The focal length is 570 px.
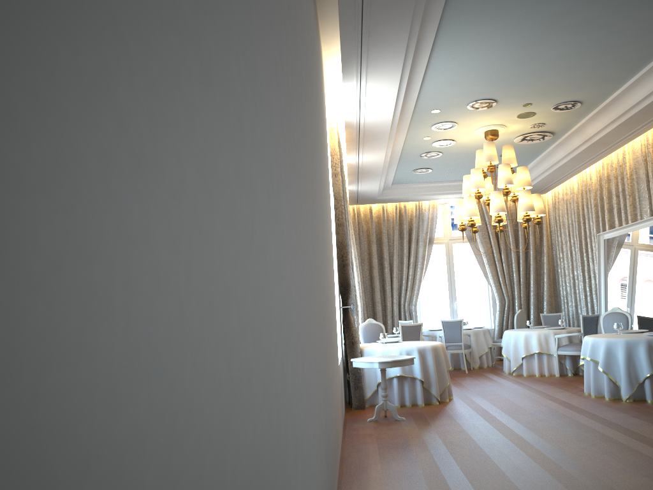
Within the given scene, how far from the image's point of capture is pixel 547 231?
1416 centimetres

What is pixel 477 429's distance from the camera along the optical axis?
248 inches

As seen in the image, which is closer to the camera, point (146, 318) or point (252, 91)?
point (146, 318)

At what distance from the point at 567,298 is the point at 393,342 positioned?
623 cm

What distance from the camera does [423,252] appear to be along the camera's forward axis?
14.2 meters

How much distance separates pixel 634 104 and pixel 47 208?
30.2 ft

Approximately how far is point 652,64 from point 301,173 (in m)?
6.49

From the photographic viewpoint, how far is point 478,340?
12.5 m

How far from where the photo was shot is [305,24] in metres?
3.55

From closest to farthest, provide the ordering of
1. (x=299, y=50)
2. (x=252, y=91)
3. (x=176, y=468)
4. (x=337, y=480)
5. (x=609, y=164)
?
(x=176, y=468)
(x=252, y=91)
(x=299, y=50)
(x=337, y=480)
(x=609, y=164)

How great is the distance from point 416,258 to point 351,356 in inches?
265

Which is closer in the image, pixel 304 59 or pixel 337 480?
pixel 304 59

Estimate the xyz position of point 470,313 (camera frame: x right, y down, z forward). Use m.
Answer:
(5.31, 2.52, 20.78)

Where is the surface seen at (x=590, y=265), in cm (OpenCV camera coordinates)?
(559, 44, 1198)

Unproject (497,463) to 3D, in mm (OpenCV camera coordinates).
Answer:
(1489, 1900, 4920)

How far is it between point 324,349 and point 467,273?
18.0 meters

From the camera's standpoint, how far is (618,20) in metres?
6.04

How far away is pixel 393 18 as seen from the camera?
527cm

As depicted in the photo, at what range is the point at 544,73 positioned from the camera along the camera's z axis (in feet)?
24.1

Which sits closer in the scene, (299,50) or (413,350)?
(299,50)

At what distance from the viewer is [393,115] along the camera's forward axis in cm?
806

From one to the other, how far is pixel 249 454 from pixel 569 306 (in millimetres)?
13513

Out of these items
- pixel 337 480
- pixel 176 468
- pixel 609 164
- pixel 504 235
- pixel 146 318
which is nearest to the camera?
pixel 146 318
